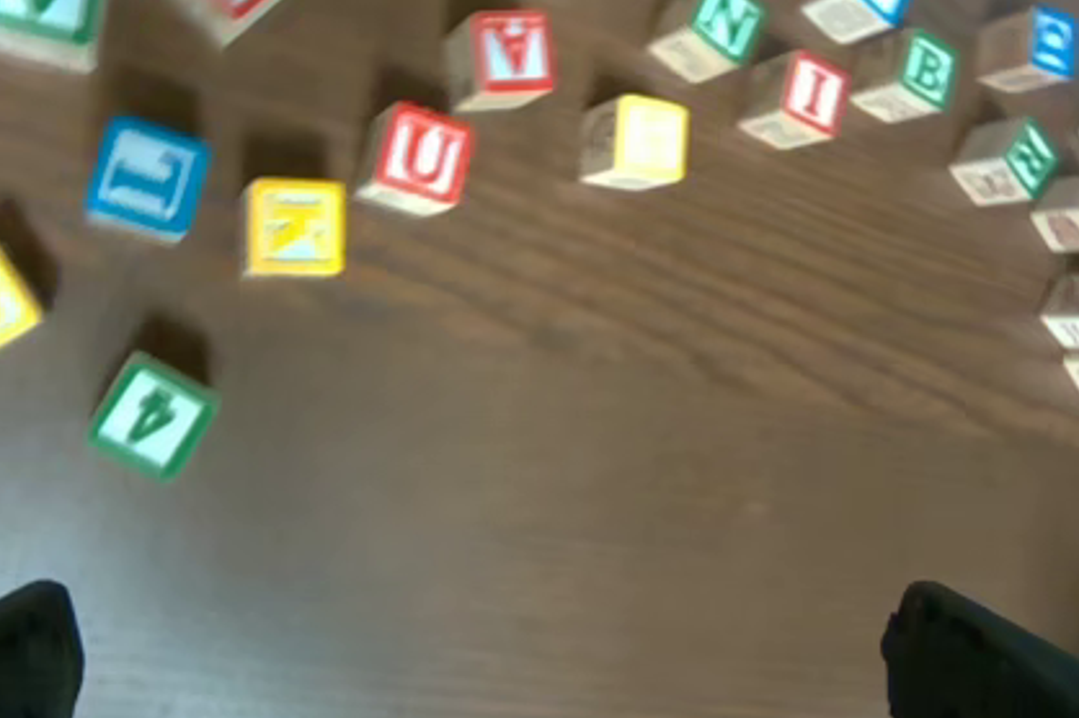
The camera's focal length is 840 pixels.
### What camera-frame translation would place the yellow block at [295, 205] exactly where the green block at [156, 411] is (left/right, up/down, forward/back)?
Left by 4.0 cm; down by 6.6 cm; back by 1.4 cm.

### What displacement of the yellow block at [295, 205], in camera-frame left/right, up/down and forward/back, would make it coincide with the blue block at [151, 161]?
Left by 4.1 cm; up by 1.1 cm; back by 1.7 cm.

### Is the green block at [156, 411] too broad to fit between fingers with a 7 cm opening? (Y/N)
N.

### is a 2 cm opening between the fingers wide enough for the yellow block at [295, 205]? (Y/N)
N.

